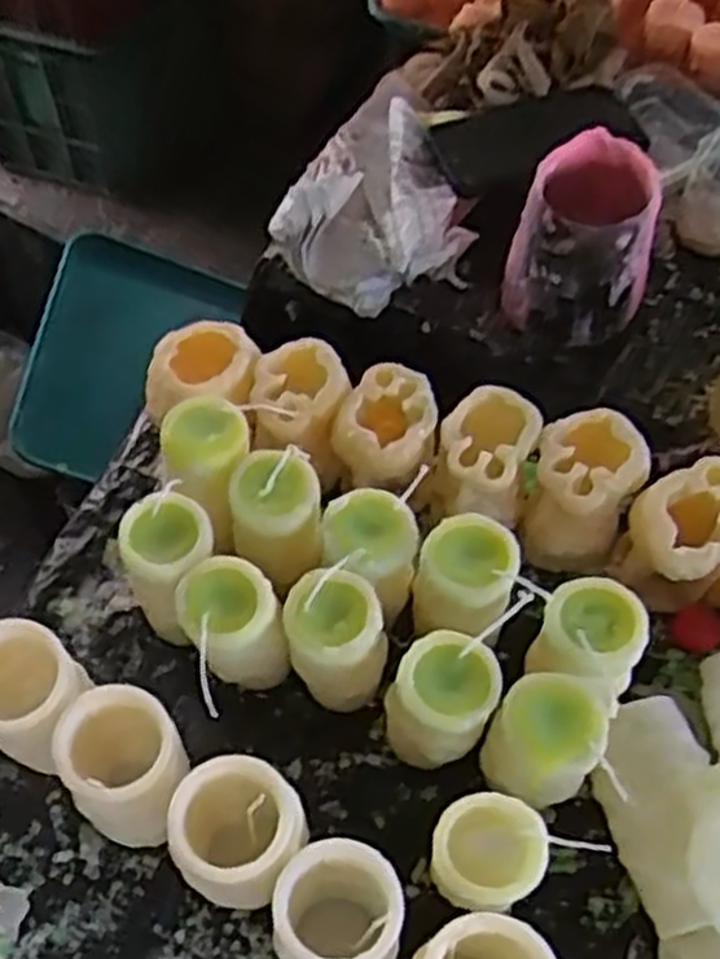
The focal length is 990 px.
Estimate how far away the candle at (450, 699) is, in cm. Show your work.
Edges: (442, 630), (442, 766)
Physical span: about 7.5 cm
Span in the image = 766 - 630 = 136 px
Depth = focal length * physical span / span in the image = 990 * 7.5 / 136 = 54.6 cm
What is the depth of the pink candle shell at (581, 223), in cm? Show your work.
Edges: (620, 136), (552, 336)
Physical span: about 14.7 cm
Span in the image = sqrt((620 - 552)^2 + (336 - 136)^2) = 211 px
Depth = focal length * physical span / span in the image = 990 * 14.7 / 211 = 69.0 cm
